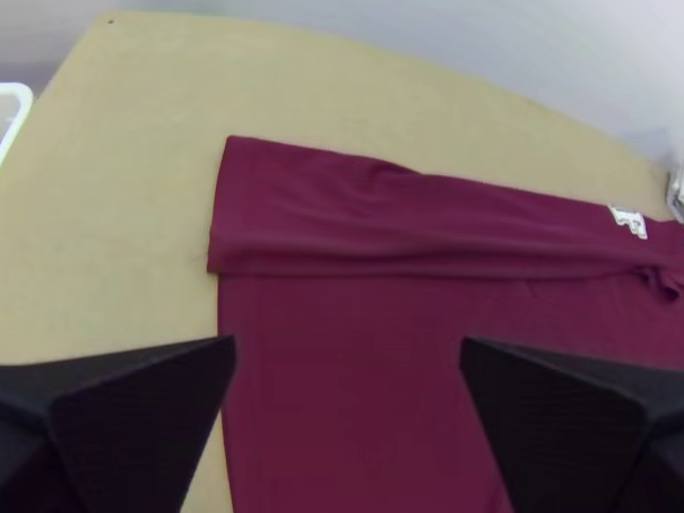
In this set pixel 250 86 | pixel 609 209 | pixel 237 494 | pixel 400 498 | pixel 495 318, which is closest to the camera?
pixel 237 494

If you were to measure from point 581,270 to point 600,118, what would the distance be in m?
0.451

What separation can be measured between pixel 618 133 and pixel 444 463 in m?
0.746

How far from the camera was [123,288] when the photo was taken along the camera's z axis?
0.234m

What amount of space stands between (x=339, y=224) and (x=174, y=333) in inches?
5.58

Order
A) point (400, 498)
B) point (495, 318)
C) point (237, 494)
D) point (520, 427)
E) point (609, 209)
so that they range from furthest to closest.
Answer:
point (609, 209) → point (495, 318) → point (400, 498) → point (237, 494) → point (520, 427)

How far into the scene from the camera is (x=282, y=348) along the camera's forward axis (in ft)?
0.812

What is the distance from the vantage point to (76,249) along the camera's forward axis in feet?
0.765

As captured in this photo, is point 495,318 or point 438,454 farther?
point 495,318

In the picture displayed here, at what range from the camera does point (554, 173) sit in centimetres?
42.0

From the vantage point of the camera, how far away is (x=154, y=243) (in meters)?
0.253

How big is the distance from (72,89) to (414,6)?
42.9 cm

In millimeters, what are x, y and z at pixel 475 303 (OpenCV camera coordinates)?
(108, 38, 303)

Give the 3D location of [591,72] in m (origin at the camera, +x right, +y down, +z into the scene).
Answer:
(0.423, -0.309, 0.507)

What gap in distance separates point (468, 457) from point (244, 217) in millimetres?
239

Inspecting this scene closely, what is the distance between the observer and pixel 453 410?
0.260 m

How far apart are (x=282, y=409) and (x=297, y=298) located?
0.076 meters

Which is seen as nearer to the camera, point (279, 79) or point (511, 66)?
point (279, 79)

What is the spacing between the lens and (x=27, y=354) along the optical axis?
192 mm

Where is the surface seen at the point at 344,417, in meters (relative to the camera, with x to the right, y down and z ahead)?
(0.001, 0.105, 0.239)

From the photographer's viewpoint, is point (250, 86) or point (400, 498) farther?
point (250, 86)

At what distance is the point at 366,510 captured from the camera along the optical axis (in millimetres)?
215

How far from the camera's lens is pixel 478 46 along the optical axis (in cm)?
49.5
